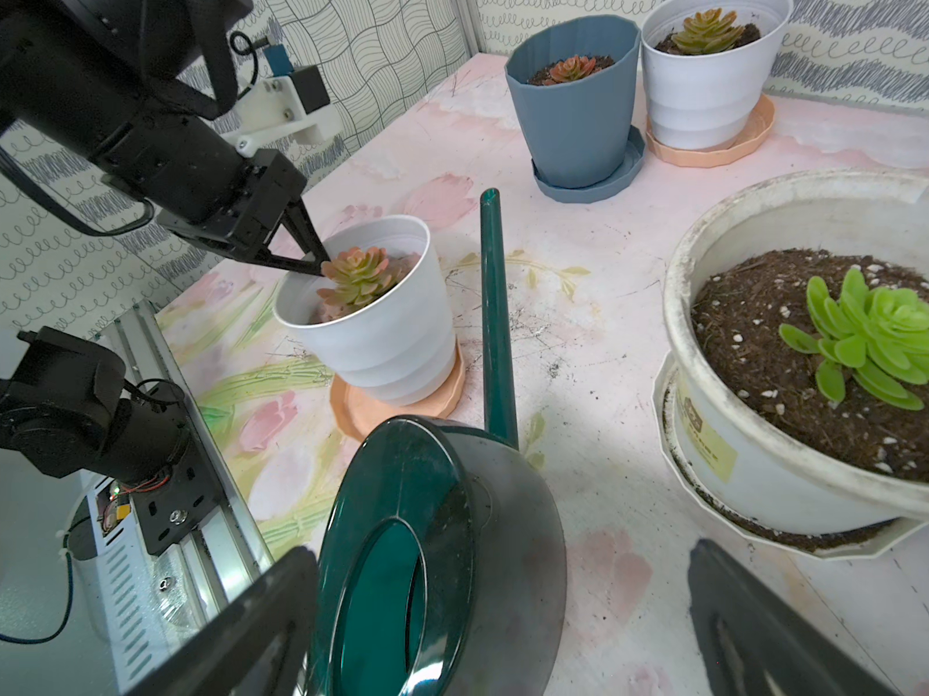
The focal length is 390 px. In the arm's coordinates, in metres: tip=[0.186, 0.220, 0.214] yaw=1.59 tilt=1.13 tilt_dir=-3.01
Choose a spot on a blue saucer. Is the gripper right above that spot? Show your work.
Blue saucer: at (616, 182)
Where the gripper would land: (569, 622)
Gap right in the picture ≈ 0.096 m
Gap up in the picture ≈ 0.382 m
Picture right, in the arm's axes = (cos(yaw), sin(yaw)) = (cos(1.59), sin(1.59)) = (-0.019, 1.000)
Picture up, in the arm's axes = (-sin(yaw), cos(yaw)) = (-1.000, -0.019)
Move = gap right × picture right + gap up × picture up = 0.096 × (-0.019, 1.000) + 0.382 × (-1.000, -0.019) = (-0.384, 0.089) m
Goal = tip + move = (0.186, 0.220) + (-0.384, 0.089) = (-0.198, 0.309) m
Distance to move = √((-0.384)² + 0.089²) = 0.394 m
Lined up (within 0.02 m)? 0.394 ≥ 0.02, so no
